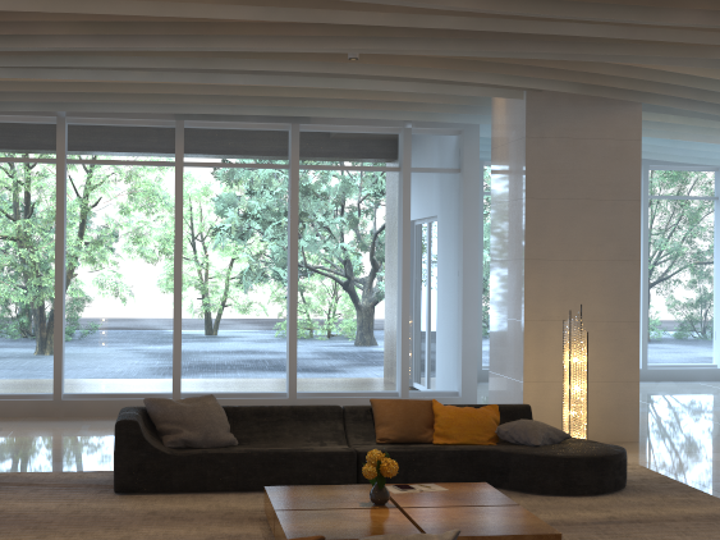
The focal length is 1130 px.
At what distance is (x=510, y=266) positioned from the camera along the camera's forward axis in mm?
12028

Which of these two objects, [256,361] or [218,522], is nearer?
[218,522]

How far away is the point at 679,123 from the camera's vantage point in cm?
1458

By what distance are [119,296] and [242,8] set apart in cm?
631

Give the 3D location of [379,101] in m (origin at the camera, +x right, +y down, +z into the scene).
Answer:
(0.22, -1.92, 12.95)

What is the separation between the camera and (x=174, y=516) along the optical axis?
7.92m

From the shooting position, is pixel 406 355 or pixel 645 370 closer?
pixel 406 355

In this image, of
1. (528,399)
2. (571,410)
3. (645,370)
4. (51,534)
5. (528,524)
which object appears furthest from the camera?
(645,370)

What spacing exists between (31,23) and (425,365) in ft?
22.9

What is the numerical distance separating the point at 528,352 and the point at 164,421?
162 inches

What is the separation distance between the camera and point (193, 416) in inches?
362

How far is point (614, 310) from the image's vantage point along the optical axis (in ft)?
38.5

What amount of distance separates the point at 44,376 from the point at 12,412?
1.84ft

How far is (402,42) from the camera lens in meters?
8.97

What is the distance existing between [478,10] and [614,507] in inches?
148

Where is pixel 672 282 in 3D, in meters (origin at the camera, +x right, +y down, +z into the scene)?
(5.15, 0.20, 18.79)

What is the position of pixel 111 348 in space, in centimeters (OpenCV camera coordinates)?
(-296, 94, 1350)

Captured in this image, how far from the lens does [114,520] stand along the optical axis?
777 centimetres

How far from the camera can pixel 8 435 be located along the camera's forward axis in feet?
38.3

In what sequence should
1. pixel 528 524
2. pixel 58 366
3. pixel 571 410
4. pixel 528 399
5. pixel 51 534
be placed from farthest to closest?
1. pixel 58 366
2. pixel 528 399
3. pixel 571 410
4. pixel 51 534
5. pixel 528 524

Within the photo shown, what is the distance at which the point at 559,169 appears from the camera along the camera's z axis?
11637 millimetres

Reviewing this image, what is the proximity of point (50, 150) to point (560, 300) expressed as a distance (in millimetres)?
6221

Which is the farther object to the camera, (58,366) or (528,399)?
(58,366)
